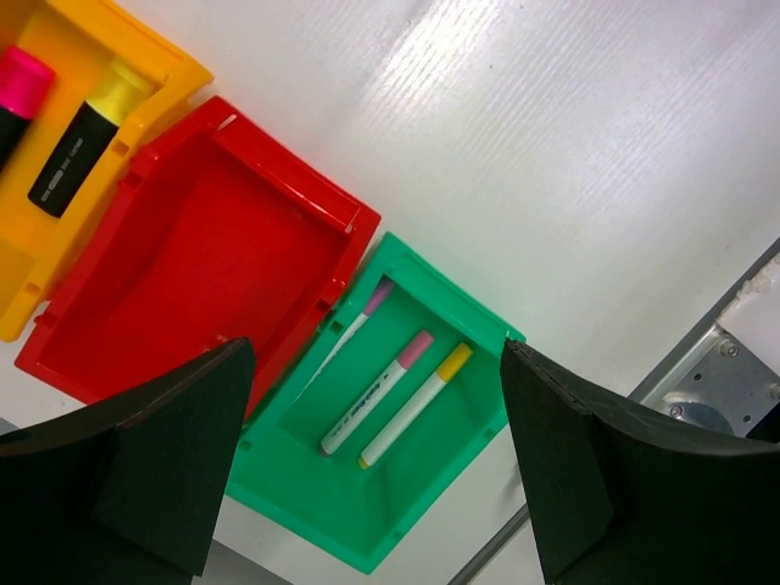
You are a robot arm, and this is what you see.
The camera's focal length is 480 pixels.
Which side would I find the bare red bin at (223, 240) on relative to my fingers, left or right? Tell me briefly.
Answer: Confirmed: left.
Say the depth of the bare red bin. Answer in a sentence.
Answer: It's roughly 32.0 centimetres from the lens.
